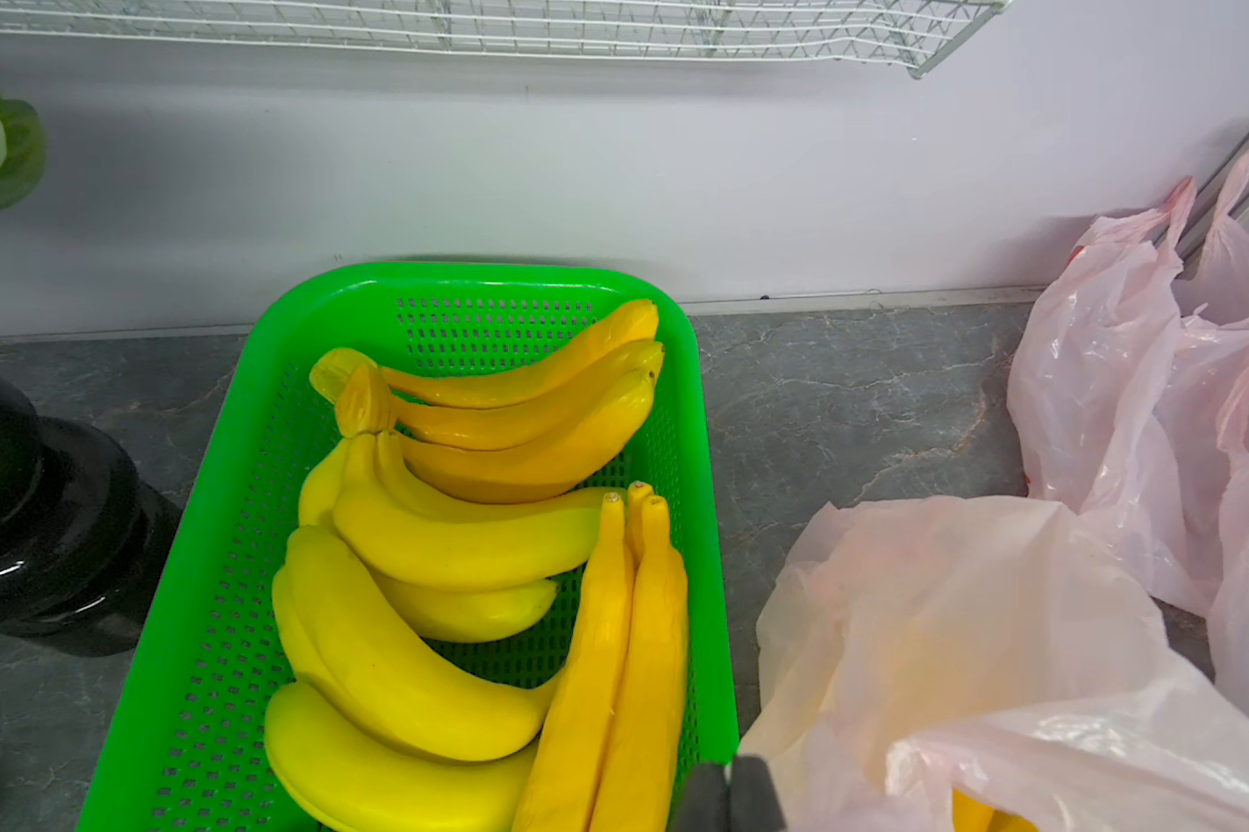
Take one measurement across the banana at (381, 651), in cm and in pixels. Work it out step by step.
Real size ≈ 13.2 cm
Opposite edges: (289, 590), (523, 746)
Size in the image = √((523 - 289)² + (746 - 590)²) = 281 px
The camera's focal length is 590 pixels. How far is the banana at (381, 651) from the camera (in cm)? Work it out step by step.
Distance = focal length · real size / size in the image = 590 · 13.2 / 281 = 27.7 cm
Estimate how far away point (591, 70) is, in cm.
39.1
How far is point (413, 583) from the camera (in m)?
0.31
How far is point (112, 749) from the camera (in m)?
0.24
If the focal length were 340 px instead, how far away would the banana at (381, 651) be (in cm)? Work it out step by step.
Distance = focal length · real size / size in the image = 340 · 13.2 / 281 = 16.0 cm
